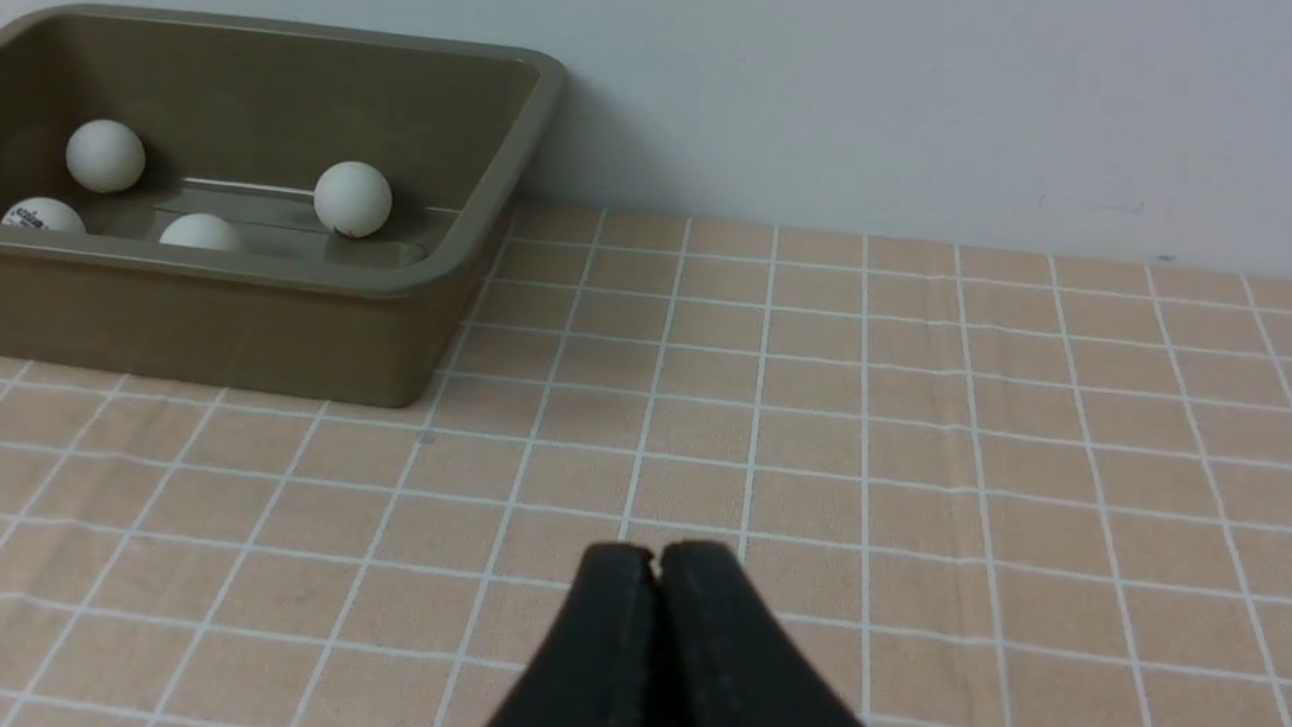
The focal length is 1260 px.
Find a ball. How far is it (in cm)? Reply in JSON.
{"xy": [107, 155], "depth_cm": 68.7}
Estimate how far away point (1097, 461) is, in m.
0.545
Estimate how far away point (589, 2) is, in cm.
64.4
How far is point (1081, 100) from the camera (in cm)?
62.6
